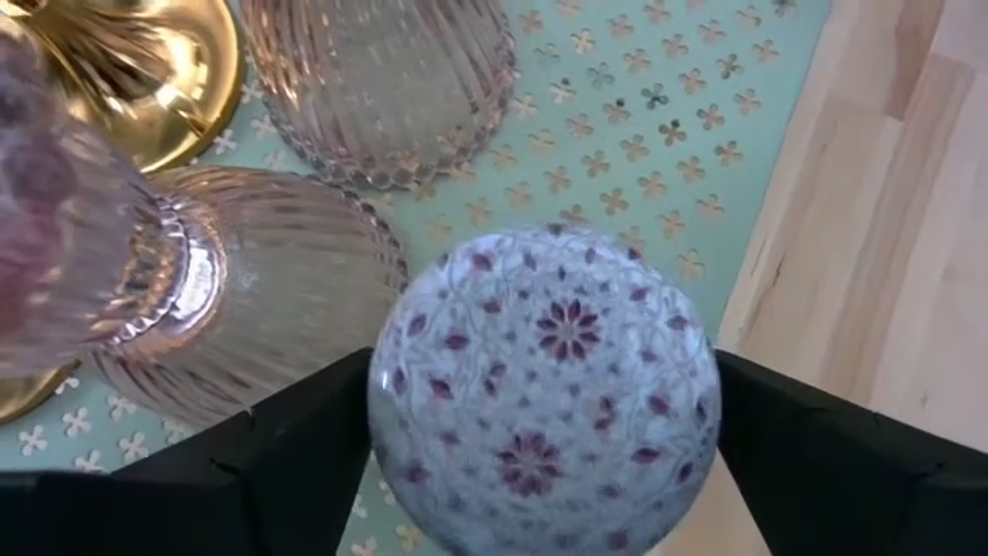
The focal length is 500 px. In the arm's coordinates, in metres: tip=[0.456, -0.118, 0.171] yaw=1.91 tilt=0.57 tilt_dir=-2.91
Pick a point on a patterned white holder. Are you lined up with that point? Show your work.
Patterned white holder: pixel (544, 391)
Going straight down, the gripper lands at: (544, 370)
Gap right in the picture ≈ -0.005 m
Gap up in the picture ≈ -0.005 m
Picture right, in the arm's axes = (cos(yaw), sin(yaw)) = (cos(1.91), sin(1.91)) = (-0.333, 0.943)
Picture up, in the arm's axes = (-sin(yaw), cos(yaw)) = (-0.943, -0.333)
Move = gap right × picture right + gap up × picture up = -0.005 × (-0.333, 0.943) + (-0.005) × (-0.943, -0.333) = (0.006, -0.003) m
Goal = tip + move = (0.456, -0.118) + (0.006, -0.003) = (0.462, -0.121) m
Length of the move = √(0.006² + (-0.003)²) = 0.007 m
Lined up (within 0.02 m)? 0.007 < 0.02, so yes
